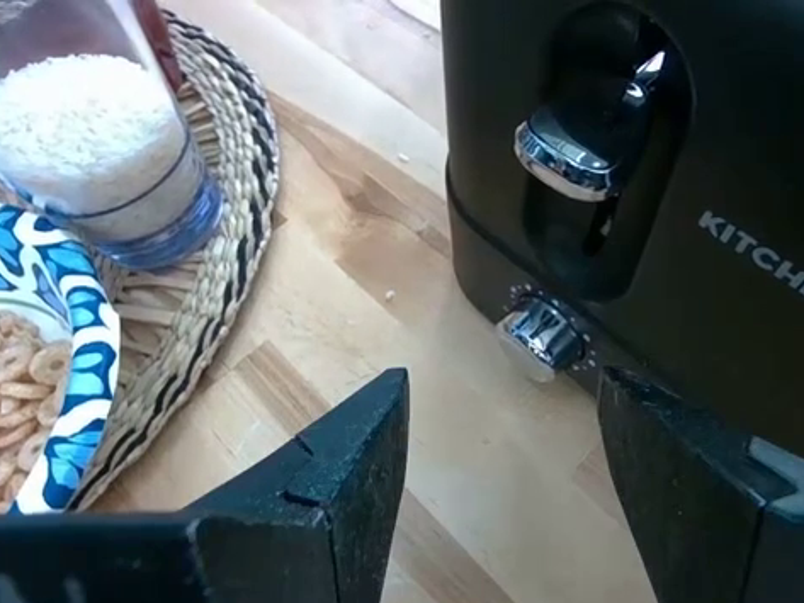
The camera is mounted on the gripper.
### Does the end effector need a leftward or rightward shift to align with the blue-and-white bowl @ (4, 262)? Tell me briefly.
My answer: left.

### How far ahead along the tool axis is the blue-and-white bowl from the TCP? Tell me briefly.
Roughly 11.2 cm.

